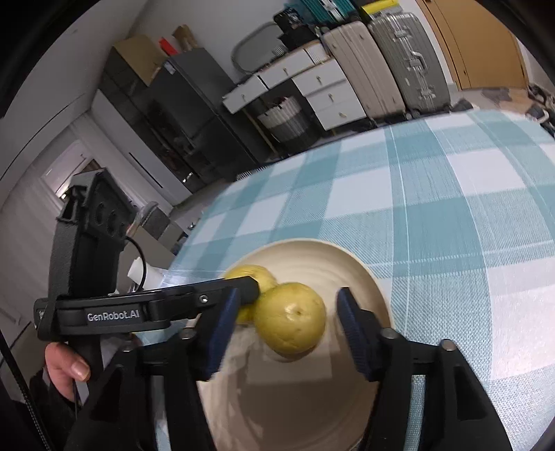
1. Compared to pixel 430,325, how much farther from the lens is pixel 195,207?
about 226.7 cm
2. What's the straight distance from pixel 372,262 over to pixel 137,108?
about 290.5 cm
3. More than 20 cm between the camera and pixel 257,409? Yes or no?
no
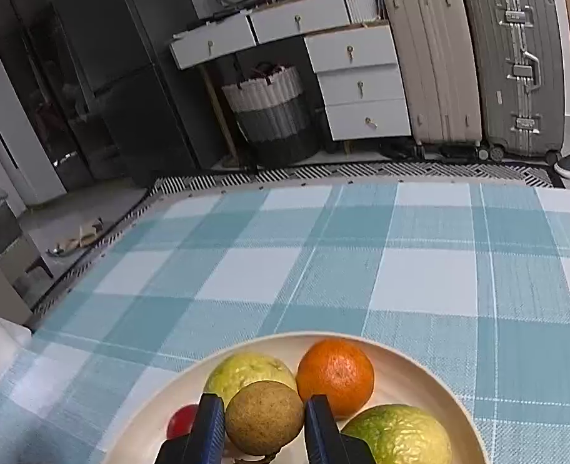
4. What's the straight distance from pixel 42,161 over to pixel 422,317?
about 306.5 cm
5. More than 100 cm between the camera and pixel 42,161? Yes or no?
yes
